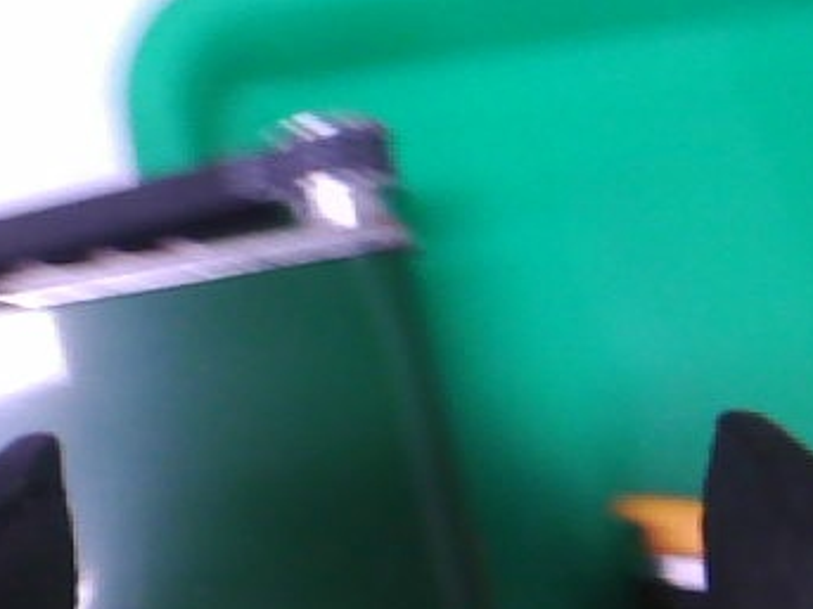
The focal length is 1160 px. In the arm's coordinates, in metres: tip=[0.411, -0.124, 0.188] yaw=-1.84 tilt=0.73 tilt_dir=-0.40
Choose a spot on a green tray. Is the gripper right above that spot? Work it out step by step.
Green tray: pixel (797, 162)
Spot straight below the gripper: (343, 573)
Error right in the picture ~ 0.133 m
Error up in the picture ~ 0.112 m
Picture right, in the arm's axes = (cos(yaw), sin(yaw)) = (cos(-1.84), sin(-1.84)) = (-0.266, -0.964)
Picture up, in the arm's axes = (-sin(yaw), cos(yaw)) = (0.964, -0.266)
Move = error right * picture right + error up * picture up = 0.133 * (-0.266, -0.964) + 0.112 * (0.964, -0.266) = (0.073, -0.158) m
Target = tip + move = (0.411, -0.124) + (0.073, -0.158) = (0.484, -0.282) m
Distance to move = sqrt(0.073**2 + (-0.158)**2) = 0.174 m
Lined up (within 0.02 m)? 0.174 >= 0.02, so no
